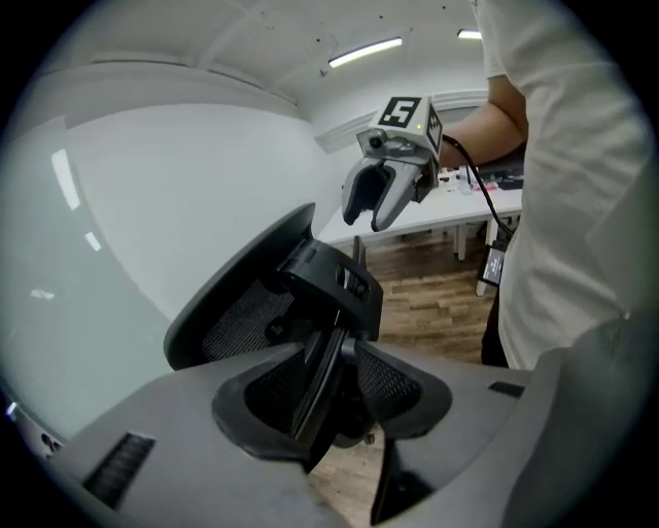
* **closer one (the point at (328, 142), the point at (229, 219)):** point at (229, 219)
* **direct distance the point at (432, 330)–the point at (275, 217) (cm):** 211
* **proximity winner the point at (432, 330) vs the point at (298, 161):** point at (432, 330)
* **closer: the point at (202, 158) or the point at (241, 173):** point at (202, 158)
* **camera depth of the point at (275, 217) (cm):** 191
